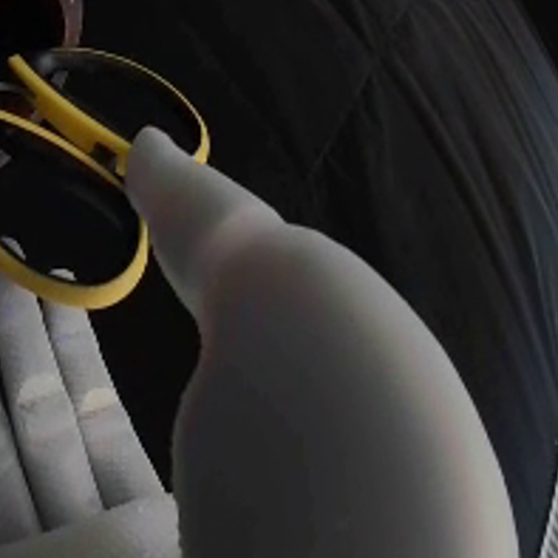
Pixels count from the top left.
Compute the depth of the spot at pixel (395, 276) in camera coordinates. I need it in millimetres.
About 809 mm from the camera.

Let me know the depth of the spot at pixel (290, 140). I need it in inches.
About 28.4 in.

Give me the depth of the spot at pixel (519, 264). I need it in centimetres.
Estimated at 118.8 cm.

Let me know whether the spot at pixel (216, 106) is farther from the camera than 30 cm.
yes

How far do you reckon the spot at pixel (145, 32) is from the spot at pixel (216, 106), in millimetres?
Estimated: 166 mm.

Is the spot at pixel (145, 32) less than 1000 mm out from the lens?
yes

